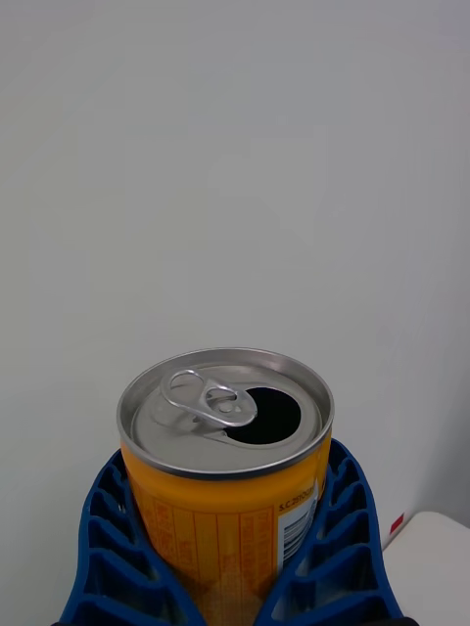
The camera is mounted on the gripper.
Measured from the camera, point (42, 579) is 22.9 cm away.
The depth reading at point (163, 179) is 22.3 cm.
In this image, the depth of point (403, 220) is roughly 39.4 cm.
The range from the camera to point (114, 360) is 22.7 cm.
